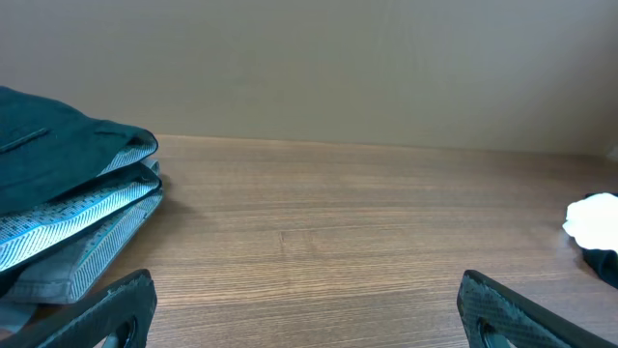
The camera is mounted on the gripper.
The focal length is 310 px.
> remaining gripper advance to the black garment @ [61, 145]? Report lengths in mm.
Estimated 209 millimeters.
> Sideways distance, fingertips to the black garment @ [61, 145]? Report lengths in mm.
It's 238 millimeters to the left.
